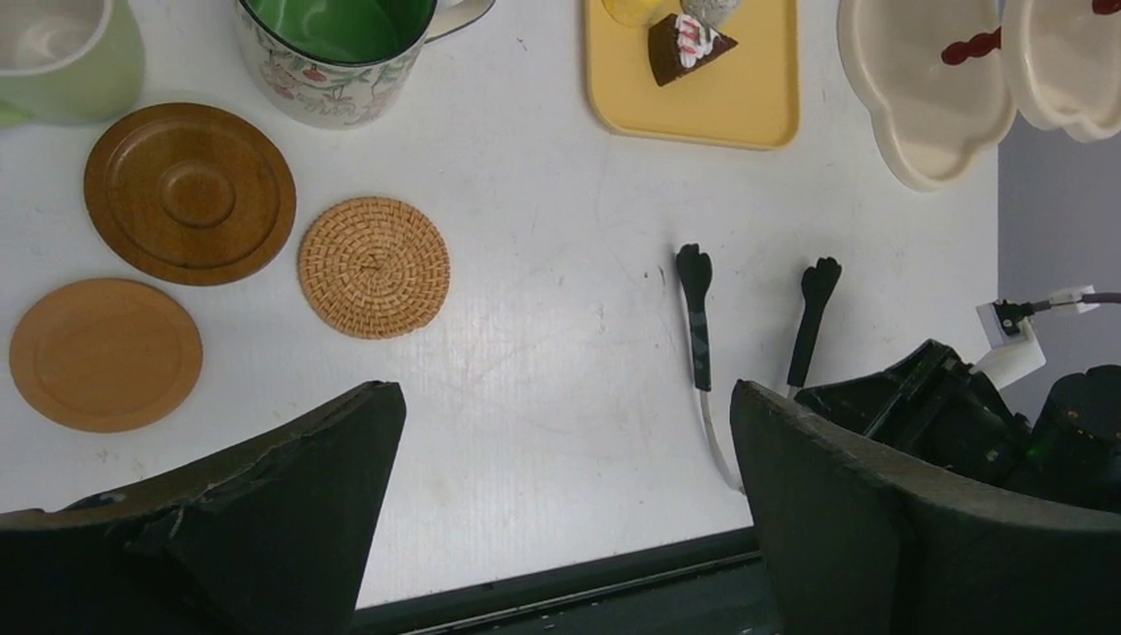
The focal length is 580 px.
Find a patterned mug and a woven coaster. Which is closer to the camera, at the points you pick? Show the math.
Patterned mug: at (320, 65), depth: about 28.6 cm
Woven coaster: at (376, 265), depth: about 39.2 cm
Comparison: 28.6 < 39.2
Answer: patterned mug
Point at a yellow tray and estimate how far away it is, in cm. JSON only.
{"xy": [726, 106], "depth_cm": 51.4}
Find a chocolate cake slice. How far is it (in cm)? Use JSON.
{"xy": [686, 45], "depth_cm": 45.4}
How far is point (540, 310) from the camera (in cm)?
44.7
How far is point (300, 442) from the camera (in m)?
0.10
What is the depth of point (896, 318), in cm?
61.2
